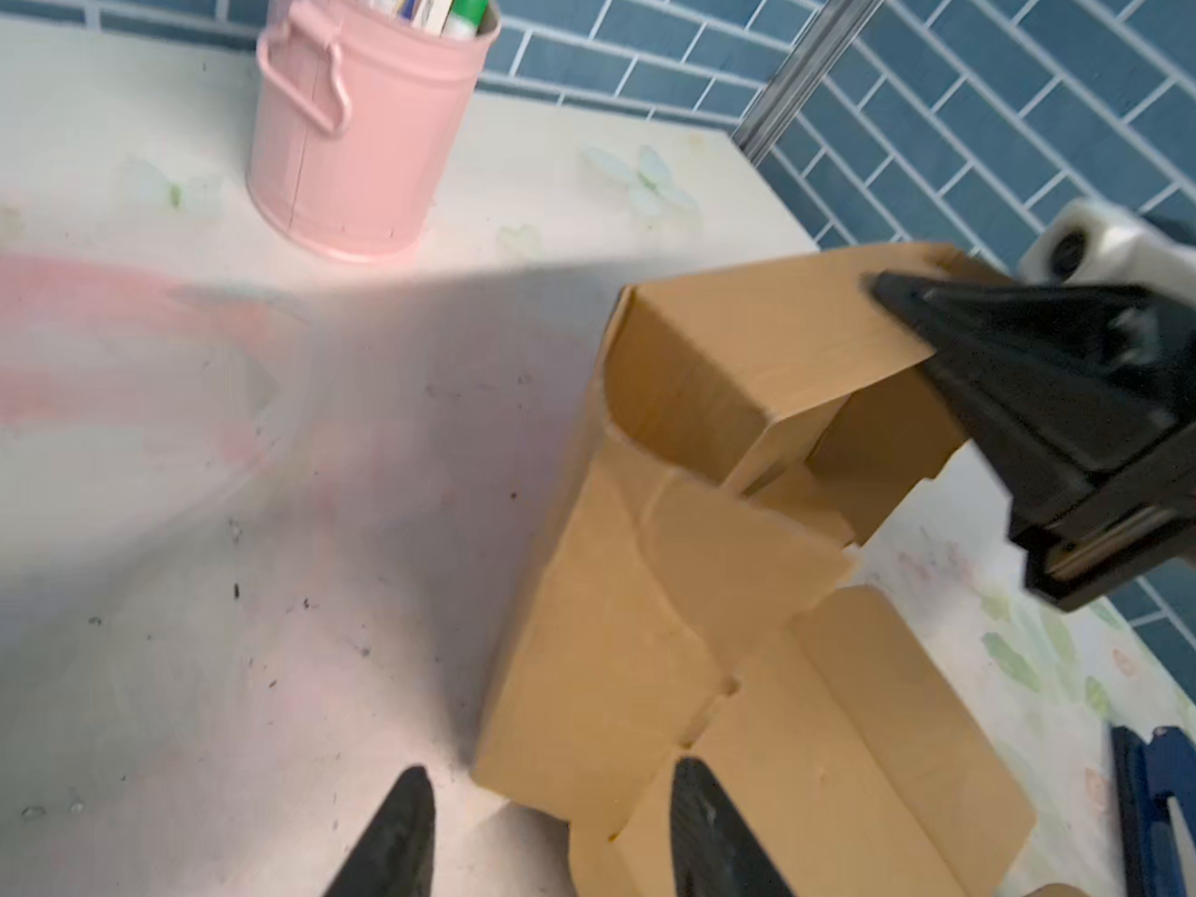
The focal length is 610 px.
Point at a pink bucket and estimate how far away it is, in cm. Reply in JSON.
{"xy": [364, 91], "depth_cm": 25.7}
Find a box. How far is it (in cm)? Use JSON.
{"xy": [764, 420], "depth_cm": 13.6}
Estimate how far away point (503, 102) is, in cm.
49.8
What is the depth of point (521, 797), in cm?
20.1
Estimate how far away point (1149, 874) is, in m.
0.35
